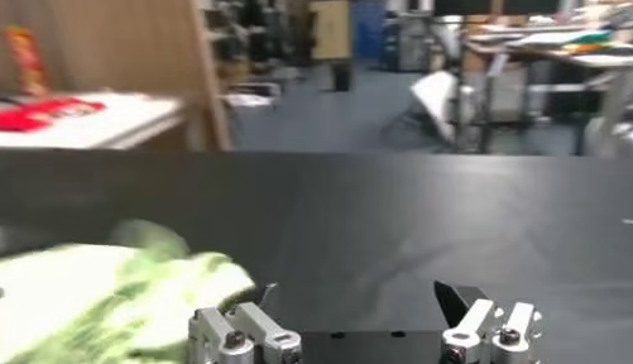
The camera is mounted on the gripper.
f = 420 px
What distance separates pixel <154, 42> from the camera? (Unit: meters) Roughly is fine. About 1.50 metres.
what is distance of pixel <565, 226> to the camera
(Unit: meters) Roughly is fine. About 0.41 metres.
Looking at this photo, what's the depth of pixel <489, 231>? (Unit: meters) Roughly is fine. About 0.41 metres.
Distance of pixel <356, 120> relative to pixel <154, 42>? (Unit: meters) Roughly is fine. About 2.47 metres.
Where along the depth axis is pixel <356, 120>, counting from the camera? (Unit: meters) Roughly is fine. About 3.78 metres.
